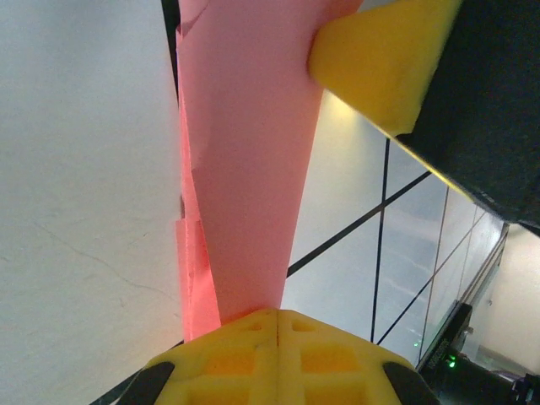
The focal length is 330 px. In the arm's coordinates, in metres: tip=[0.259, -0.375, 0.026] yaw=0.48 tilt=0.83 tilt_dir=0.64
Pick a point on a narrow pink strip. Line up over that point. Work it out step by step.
Narrow pink strip: pixel (245, 169)
Where the gripper would land: (248, 310)
Error right in the image ≈ 0.002 m
Error up in the image ≈ 0.043 m
Image right, in the arm's axes = (cos(yaw), sin(yaw)) = (cos(0.48), sin(0.48)) = (0.887, 0.462)
Image up, in the arm's axes = (-sin(yaw), cos(yaw)) = (-0.462, 0.887)
Move = error right × image right + error up × image up = 0.002 × (0.887, 0.462) + 0.043 × (-0.462, 0.887) = (-0.018, 0.039) m
Goal = tip + move = (0.259, -0.375) + (-0.018, 0.039) = (0.241, -0.336) m
Length of the move = √((-0.018)² + 0.039²) = 0.043 m
Lined up before moving (within 0.02 m)? 0.043 ≥ 0.02, so no
